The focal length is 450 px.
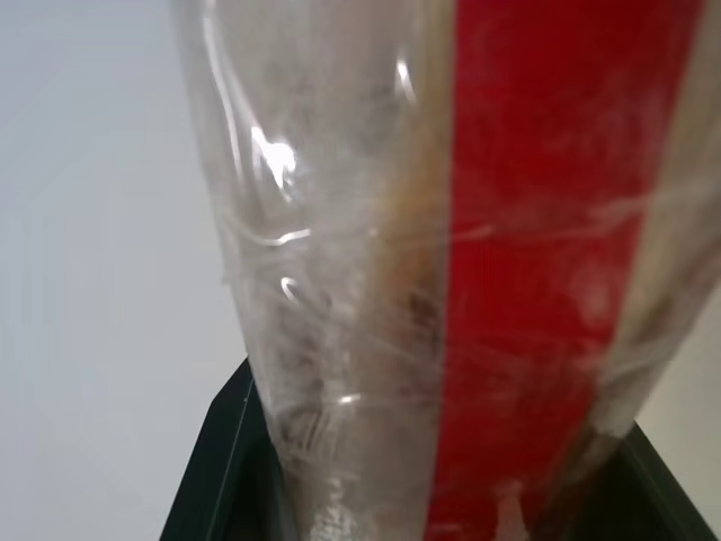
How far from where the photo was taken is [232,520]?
0.057m

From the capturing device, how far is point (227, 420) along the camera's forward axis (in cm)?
6.8

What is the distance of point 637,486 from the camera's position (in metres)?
0.067

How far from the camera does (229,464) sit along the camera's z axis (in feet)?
0.202

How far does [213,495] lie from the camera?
58 millimetres

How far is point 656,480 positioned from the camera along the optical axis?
0.067 metres

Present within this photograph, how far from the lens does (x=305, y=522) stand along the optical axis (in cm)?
6.8

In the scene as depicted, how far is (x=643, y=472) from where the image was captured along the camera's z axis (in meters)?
0.068

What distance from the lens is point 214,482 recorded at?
0.059 metres

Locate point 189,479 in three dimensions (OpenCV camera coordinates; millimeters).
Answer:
(-24, 29, 61)

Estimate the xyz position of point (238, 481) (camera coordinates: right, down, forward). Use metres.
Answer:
(-0.017, 0.028, 0.060)
